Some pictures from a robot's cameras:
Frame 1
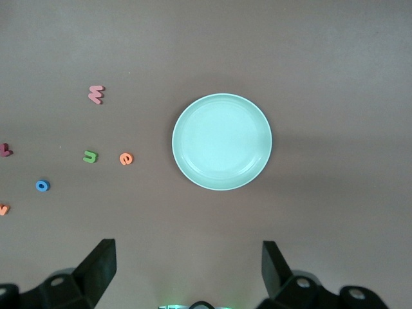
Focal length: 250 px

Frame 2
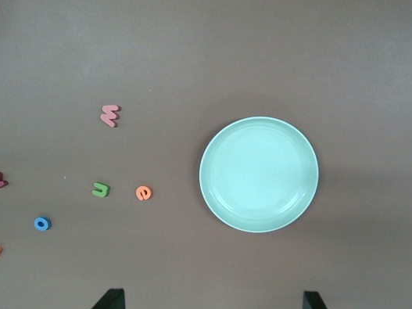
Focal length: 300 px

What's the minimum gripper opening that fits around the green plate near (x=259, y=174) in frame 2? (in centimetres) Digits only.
19.9
